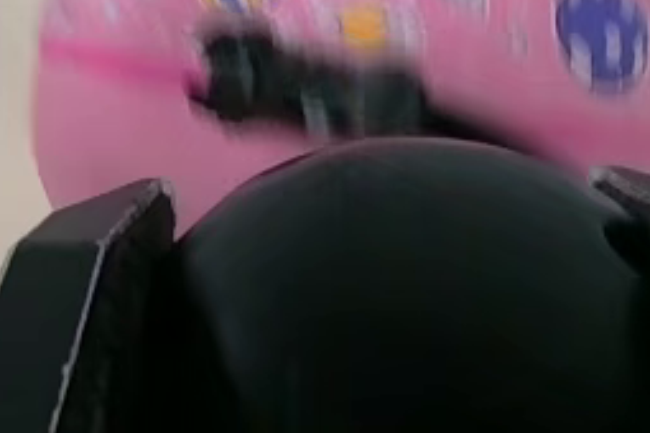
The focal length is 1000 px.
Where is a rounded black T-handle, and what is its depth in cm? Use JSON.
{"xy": [404, 334], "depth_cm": 7.2}
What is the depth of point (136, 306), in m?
0.081
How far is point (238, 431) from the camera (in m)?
0.071
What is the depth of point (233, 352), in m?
0.075
